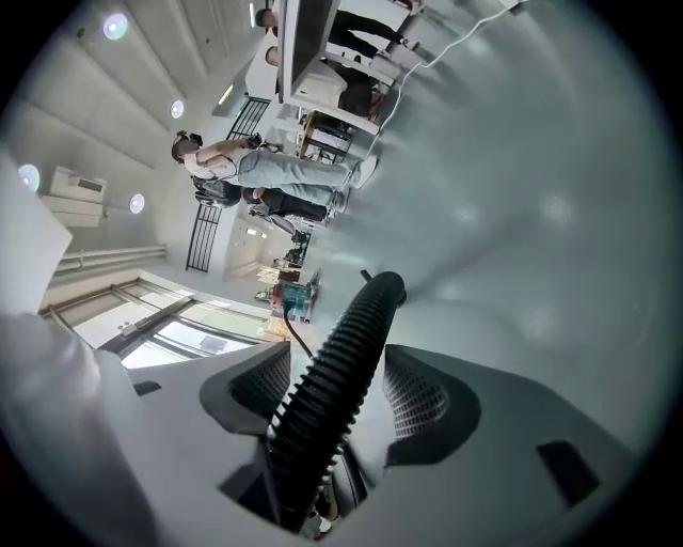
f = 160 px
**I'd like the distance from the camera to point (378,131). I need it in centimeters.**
About 95.4 cm.

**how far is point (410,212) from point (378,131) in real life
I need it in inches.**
About 36.7 in.

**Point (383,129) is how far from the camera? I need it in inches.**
About 36.2 in.

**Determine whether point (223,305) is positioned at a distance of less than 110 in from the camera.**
No.

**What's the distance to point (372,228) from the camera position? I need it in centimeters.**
About 73.8 cm.

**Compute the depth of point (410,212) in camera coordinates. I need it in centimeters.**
About 48.7 cm.

